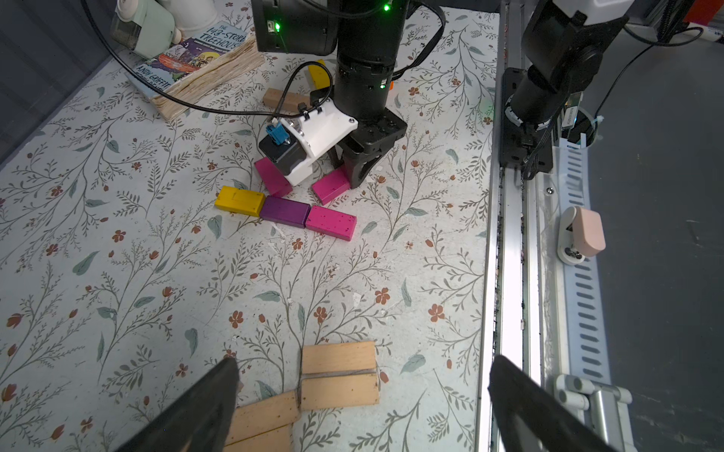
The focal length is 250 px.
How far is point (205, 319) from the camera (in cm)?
28.7
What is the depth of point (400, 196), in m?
0.349
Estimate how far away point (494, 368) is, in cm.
9.0
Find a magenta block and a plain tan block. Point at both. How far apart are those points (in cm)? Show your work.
Magenta block: pixel (328, 222), depth ~ 31.9 cm
Plain tan block: pixel (353, 355), depth ~ 25.8 cm
Difference across the image ~ 13.2 cm
Depth difference = 31.9 - 25.8 = 6.1 cm
Distance = sqrt(difference across the image**2 + depth difference**2) = sqrt(13.2**2 + 6.1**2) = 14.5 cm
